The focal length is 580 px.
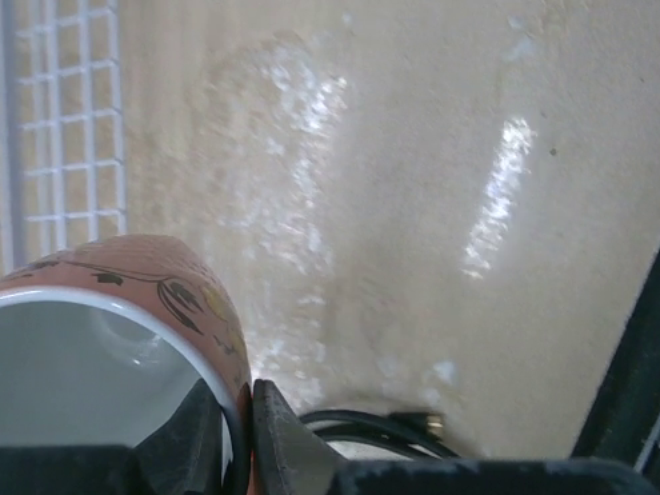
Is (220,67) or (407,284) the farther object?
(220,67)

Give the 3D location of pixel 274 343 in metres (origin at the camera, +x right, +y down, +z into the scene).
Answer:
(-0.032, 0.053, 0.318)

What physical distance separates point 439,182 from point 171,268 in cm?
17.5

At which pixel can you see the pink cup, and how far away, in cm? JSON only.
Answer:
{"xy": [59, 376], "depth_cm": 16.8}

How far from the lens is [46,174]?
0.371 metres

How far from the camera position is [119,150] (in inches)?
13.70

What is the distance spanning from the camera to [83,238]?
1.186 ft

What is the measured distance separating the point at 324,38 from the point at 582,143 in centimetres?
13.3

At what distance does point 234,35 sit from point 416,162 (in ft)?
0.419

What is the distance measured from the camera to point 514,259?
27.6 centimetres

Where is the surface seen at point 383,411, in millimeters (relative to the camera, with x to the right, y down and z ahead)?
(26, 83, 298)

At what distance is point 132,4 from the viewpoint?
13.57 inches

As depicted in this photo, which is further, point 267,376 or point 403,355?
point 267,376

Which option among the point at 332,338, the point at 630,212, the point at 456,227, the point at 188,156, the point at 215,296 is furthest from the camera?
the point at 188,156

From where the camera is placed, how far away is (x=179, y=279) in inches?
5.44

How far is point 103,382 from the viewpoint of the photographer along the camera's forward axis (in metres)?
0.180

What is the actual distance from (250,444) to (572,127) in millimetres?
211

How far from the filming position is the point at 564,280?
27.0cm
